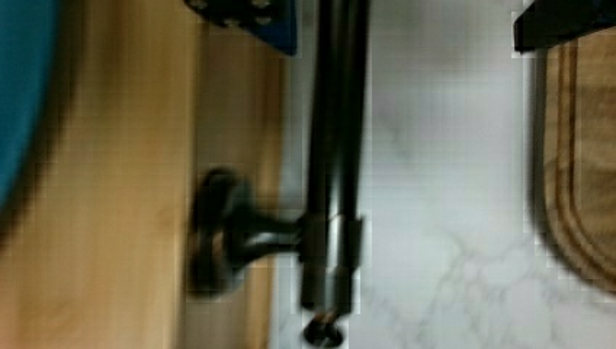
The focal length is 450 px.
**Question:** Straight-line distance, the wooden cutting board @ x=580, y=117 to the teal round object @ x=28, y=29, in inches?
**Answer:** 9.4 in

